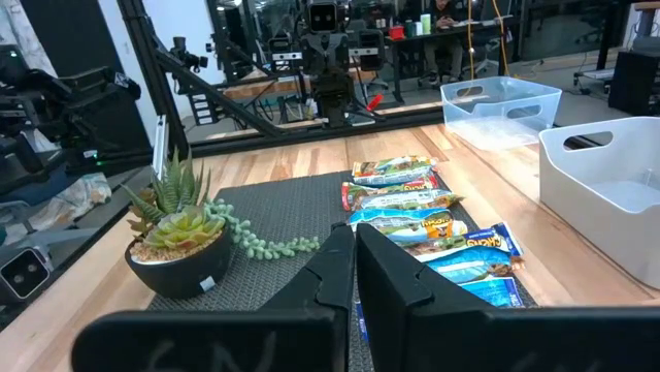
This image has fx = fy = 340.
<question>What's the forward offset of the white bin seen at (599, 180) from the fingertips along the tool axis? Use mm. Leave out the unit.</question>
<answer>292</answer>
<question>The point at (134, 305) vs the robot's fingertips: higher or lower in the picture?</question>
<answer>lower</answer>
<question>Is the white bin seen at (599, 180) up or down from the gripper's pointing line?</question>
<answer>down</answer>
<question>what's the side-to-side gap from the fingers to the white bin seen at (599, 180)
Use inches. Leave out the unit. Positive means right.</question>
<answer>12.9</answer>
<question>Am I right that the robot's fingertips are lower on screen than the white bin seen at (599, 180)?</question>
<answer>yes</answer>
